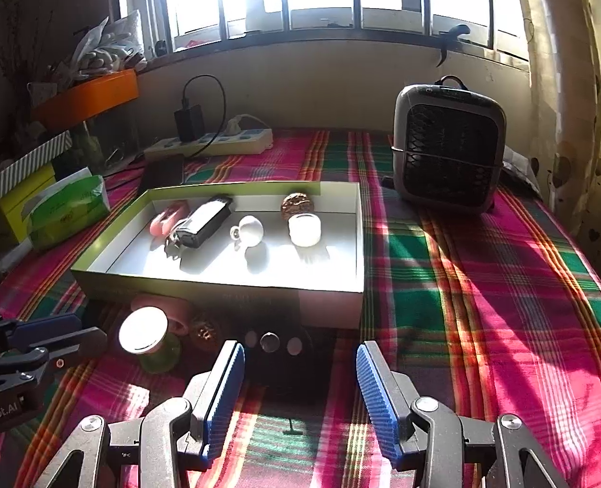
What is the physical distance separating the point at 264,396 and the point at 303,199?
0.588 ft

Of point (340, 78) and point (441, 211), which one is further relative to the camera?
point (340, 78)

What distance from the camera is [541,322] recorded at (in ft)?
0.557

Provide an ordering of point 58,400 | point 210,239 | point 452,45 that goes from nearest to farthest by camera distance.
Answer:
point 58,400 → point 210,239 → point 452,45

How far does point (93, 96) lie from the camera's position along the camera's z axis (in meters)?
0.429

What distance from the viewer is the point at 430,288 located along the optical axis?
0.685 ft

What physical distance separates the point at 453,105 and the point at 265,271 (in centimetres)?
23.3

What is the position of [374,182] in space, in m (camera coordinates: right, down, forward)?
(0.094, -0.080, 0.366)

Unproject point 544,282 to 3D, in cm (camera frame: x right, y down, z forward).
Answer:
(22.6, 2.9, 20.3)

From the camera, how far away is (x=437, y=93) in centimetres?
23.6

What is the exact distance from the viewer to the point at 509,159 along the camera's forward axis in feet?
1.158

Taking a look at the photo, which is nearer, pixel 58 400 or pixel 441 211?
pixel 58 400

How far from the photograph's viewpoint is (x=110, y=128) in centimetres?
53.3

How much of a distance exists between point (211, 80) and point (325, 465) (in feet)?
2.230

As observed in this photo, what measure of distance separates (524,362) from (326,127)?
0.553 meters

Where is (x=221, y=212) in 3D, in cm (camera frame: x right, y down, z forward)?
(-7.7, -3.2, 28.5)

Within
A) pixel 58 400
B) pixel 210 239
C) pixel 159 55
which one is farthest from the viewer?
pixel 159 55

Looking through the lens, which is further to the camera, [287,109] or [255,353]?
[287,109]

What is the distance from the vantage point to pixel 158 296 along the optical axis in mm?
190

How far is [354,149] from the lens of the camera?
476 mm

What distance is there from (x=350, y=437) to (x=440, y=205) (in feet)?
0.813

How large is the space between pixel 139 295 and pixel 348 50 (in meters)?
0.552

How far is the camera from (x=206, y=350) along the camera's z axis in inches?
6.49
